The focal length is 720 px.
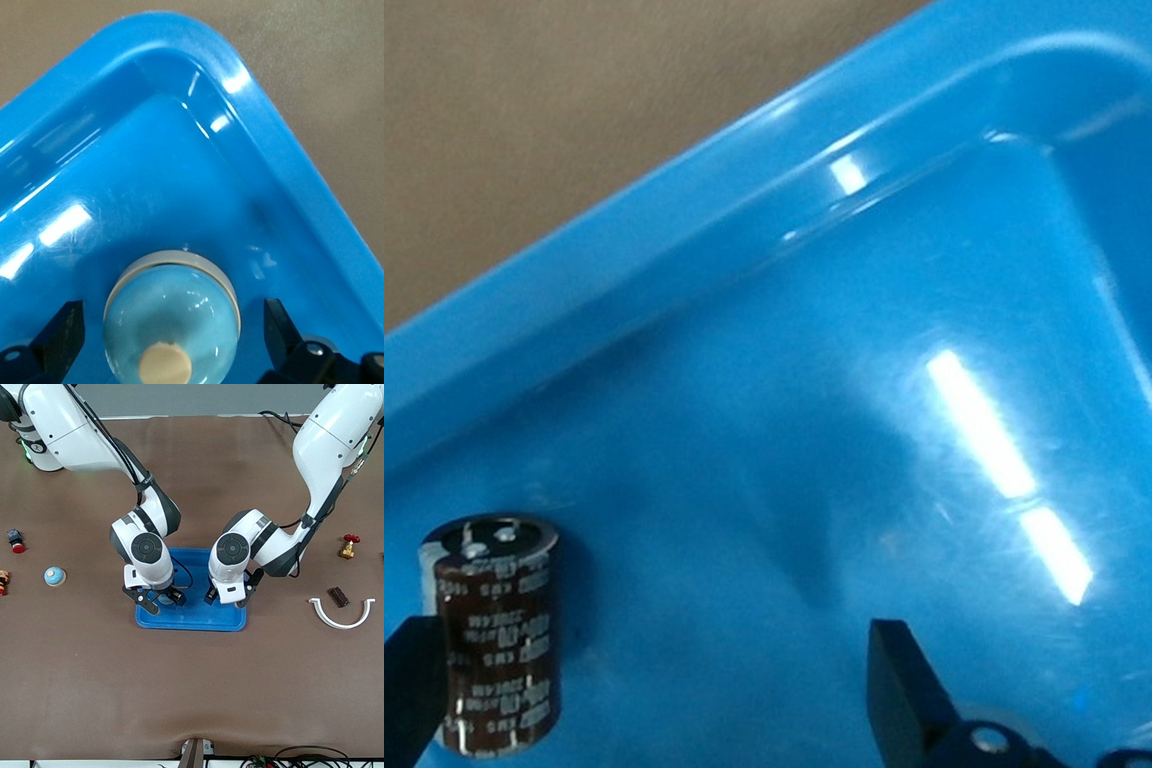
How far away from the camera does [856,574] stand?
0.563ft

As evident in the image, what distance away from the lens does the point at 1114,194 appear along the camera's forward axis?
143mm

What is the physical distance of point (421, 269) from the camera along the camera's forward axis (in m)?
0.16

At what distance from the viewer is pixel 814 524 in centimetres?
16.8

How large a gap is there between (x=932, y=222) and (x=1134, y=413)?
61 millimetres

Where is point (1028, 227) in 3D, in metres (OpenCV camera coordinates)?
(0.054, -0.033, 0.153)

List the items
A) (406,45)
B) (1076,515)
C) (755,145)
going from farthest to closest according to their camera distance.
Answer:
1. (1076,515)
2. (406,45)
3. (755,145)

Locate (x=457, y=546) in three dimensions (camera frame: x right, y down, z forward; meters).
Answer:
(-0.067, 0.035, 0.148)

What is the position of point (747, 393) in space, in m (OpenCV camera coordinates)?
(-0.005, 0.002, 0.161)

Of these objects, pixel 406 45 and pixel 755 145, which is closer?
pixel 755 145

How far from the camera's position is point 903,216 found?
15.3 centimetres

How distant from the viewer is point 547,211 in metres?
0.15

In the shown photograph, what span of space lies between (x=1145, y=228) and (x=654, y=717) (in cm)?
15.7

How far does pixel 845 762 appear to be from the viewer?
183mm

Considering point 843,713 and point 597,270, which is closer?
point 597,270

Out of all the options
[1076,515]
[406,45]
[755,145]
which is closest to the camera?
[755,145]

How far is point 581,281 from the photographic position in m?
0.13

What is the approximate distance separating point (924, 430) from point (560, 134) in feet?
0.34

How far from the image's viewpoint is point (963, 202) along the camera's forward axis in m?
0.15

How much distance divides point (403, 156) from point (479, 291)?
0.05m

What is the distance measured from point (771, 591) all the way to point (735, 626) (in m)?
0.01

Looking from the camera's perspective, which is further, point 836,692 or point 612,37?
point 836,692
